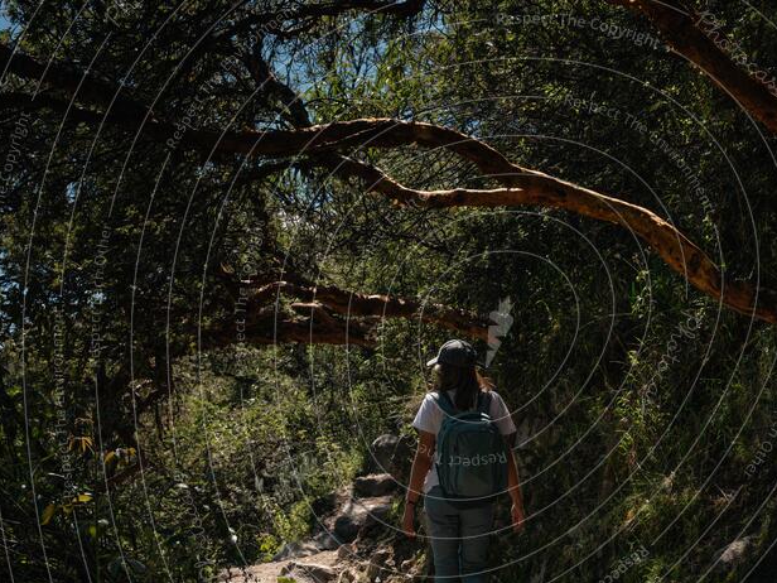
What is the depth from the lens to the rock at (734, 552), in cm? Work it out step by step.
Edge pixels: (722, 563), (749, 537)
Real span across the line of sight ≈ 24.8 cm
Apparent span = √((749 - 722)² + (563 - 537)²) = 37 px
Focal length ≈ 1210 px
Depth = focal length · real span / apparent span = 1210 · 24.8 / 37 = 811.0 cm
